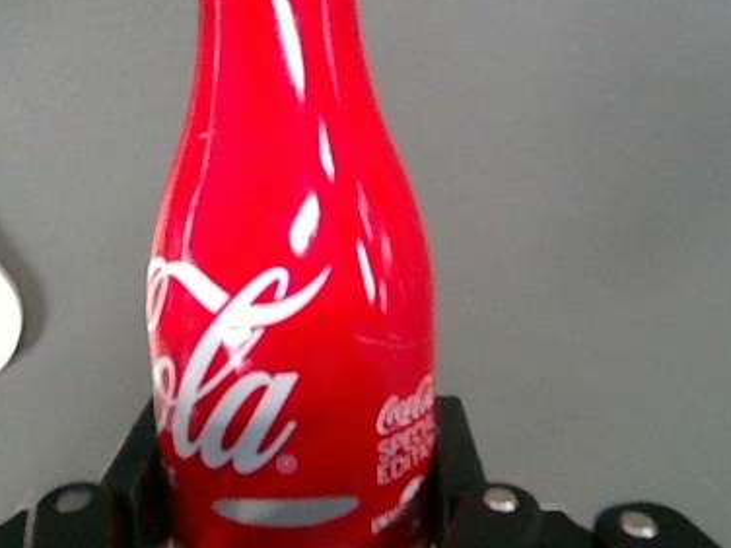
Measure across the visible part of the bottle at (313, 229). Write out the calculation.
Real size ≈ 4.4 cm
Edge pixels: (156, 232), (423, 227)
Size in the image = √((423 - 156)² + (232 - 227)²) = 267 px
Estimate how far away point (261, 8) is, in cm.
11.8
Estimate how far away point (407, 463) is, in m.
0.122
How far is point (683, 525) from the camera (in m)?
0.098
